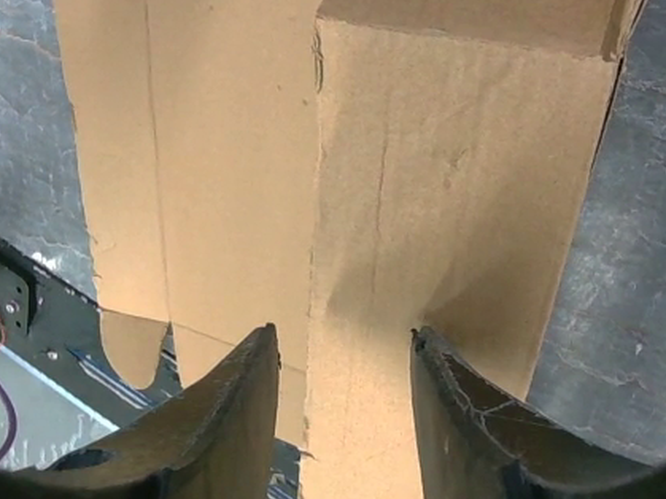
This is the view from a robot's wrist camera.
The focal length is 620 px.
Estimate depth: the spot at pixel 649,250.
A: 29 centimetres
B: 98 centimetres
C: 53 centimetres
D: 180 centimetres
A: 29 centimetres

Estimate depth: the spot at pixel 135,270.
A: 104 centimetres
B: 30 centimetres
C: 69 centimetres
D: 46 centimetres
D: 46 centimetres

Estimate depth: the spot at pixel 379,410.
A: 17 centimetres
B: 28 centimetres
A: 17 centimetres

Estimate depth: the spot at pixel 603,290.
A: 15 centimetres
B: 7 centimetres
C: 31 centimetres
C: 31 centimetres

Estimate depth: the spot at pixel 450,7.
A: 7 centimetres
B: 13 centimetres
B: 13 centimetres

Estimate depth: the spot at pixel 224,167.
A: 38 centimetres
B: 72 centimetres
A: 38 centimetres

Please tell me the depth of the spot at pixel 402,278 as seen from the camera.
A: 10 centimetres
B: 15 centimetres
B: 15 centimetres

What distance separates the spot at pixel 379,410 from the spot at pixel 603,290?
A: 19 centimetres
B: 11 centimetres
A: 19 centimetres

